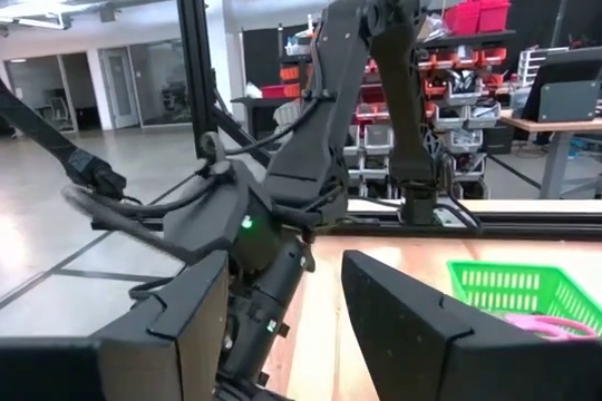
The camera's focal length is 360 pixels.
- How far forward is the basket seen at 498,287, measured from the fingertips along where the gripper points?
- Close to 25.1 cm.
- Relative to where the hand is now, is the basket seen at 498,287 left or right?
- Pretty sure it's right.
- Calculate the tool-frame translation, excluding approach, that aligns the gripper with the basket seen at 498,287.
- It's 27.3 cm right and 17.9 cm down in the gripper's frame.
